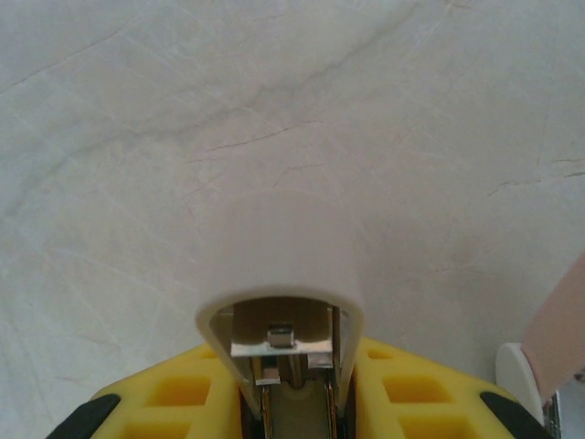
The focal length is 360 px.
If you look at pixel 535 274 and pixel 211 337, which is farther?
pixel 535 274

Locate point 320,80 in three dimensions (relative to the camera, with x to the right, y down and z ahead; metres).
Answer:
(0.012, -0.051, 0.129)

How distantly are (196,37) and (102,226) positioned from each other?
3.34 inches

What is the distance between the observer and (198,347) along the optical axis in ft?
0.273

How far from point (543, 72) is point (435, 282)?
0.074m

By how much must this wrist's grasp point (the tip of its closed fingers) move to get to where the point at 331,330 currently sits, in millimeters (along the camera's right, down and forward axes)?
(6, -17, -32)

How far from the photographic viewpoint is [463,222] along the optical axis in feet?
0.374

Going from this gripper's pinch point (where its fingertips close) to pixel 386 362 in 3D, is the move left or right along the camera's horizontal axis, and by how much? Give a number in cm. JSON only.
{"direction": "right", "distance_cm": 1.9}

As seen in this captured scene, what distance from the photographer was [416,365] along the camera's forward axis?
7.2 cm

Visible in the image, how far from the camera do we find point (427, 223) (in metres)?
0.116

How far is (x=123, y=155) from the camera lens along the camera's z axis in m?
0.145

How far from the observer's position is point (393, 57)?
0.124 meters

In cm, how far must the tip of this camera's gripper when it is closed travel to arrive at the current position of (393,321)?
4.0

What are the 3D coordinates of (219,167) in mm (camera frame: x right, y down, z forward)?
(-26, -20, 135)

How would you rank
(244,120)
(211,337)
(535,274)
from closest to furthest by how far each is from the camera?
(211,337) < (535,274) < (244,120)

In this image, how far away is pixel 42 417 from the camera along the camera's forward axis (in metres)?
0.143

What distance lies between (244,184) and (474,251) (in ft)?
0.264

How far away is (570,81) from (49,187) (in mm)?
196

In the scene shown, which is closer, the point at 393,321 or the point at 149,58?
the point at 393,321

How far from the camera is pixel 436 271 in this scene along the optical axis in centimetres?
11.4

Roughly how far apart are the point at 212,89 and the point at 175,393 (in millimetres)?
109

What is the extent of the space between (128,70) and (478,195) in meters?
0.143

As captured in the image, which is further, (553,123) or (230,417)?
(553,123)

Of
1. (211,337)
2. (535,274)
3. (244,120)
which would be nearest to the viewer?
(211,337)

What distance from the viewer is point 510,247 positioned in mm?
110

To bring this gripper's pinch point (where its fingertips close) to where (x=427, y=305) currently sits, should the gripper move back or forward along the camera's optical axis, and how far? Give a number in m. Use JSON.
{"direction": "forward", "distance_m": 0.021}

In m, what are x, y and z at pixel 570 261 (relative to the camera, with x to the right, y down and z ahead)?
(0.084, 0.012, 0.106)
